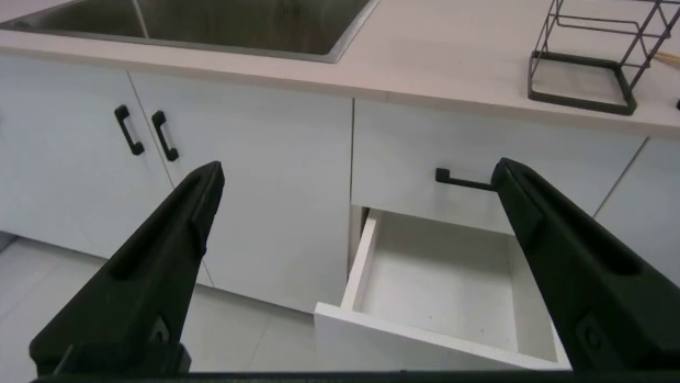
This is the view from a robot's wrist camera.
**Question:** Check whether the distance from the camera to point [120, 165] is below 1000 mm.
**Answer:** yes

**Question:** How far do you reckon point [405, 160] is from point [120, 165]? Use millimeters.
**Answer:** 583 mm

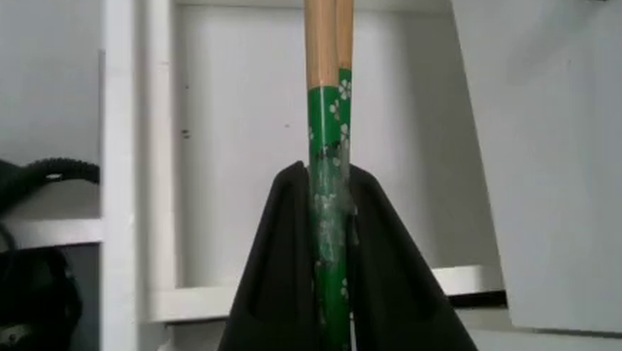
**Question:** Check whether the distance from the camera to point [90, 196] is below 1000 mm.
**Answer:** yes

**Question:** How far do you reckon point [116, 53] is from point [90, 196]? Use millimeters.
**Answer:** 342 mm

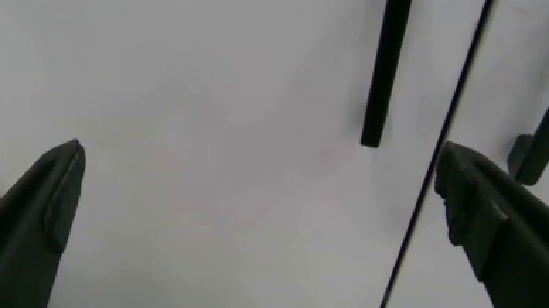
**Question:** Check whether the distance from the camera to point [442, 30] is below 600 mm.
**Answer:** yes

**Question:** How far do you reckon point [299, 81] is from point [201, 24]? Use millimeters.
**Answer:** 67 mm

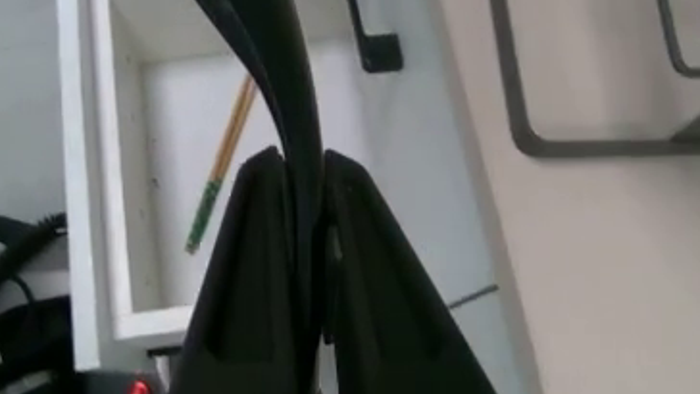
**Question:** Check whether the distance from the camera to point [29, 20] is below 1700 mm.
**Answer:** yes

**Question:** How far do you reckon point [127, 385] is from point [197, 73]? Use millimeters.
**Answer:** 362 mm

